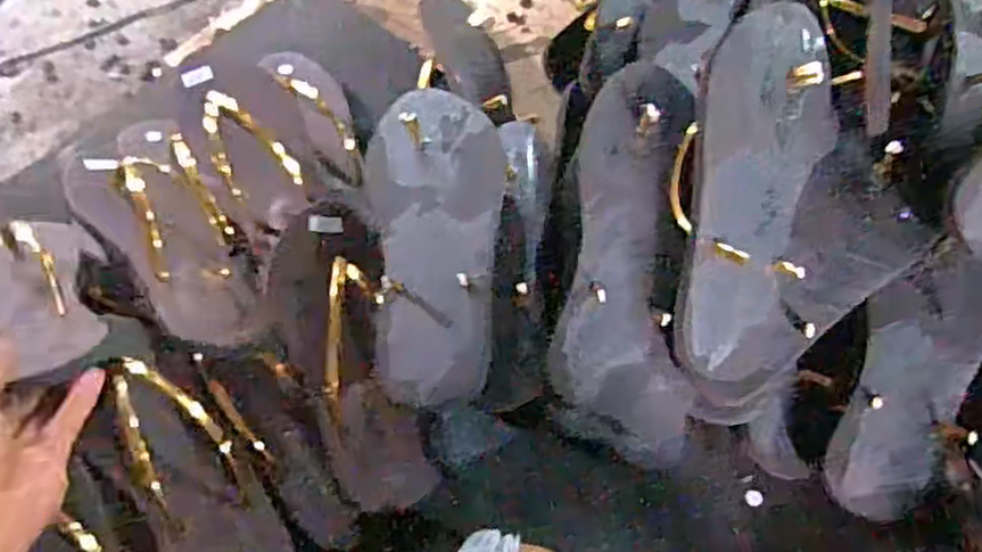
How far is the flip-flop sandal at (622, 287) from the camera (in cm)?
59.0
